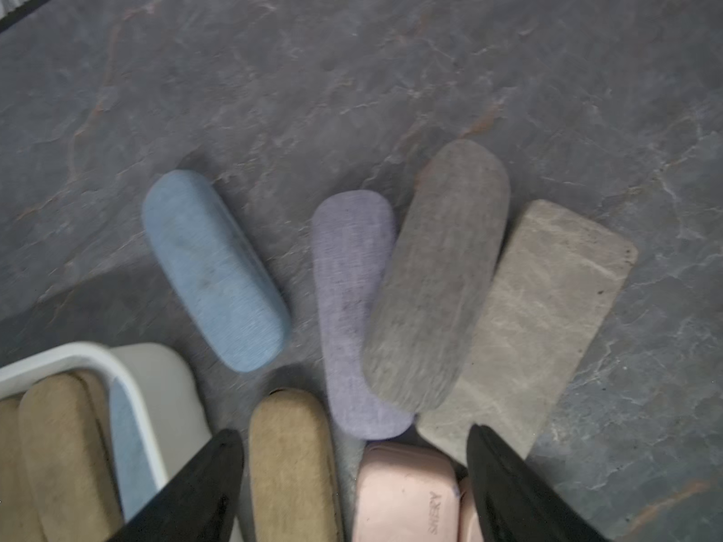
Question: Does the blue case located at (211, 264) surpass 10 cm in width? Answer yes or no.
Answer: no

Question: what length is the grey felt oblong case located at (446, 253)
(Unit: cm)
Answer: 16

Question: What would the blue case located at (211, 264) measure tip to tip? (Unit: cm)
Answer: 16

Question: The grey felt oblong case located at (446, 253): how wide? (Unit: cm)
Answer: 6

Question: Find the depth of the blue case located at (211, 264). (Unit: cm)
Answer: 22

